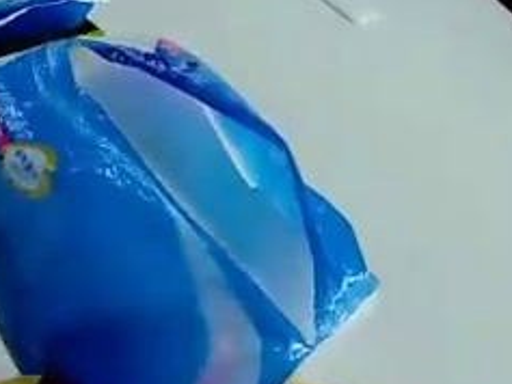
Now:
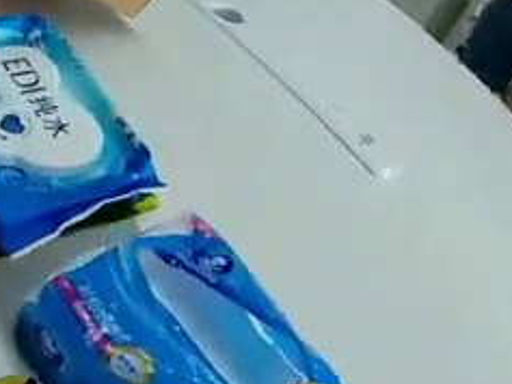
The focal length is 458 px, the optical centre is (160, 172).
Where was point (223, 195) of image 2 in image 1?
[181, 31]
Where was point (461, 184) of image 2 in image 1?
[447, 41]
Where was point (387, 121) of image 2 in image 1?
out of view
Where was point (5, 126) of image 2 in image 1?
out of view
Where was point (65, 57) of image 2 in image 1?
out of view
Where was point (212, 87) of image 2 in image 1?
out of view
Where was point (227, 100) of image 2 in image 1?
out of view
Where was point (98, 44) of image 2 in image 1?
out of view
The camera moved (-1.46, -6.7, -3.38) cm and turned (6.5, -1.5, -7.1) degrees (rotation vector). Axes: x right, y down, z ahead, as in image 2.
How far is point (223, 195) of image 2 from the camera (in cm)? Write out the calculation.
Same point in image 1: (181, 31)
Lens distortion: too large to triangulate
Depth by eye: about 30.6 cm
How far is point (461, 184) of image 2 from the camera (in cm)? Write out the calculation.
Same point in image 1: (447, 41)
Lens distortion: too large to triangulate
Depth by eye: about 43.4 cm
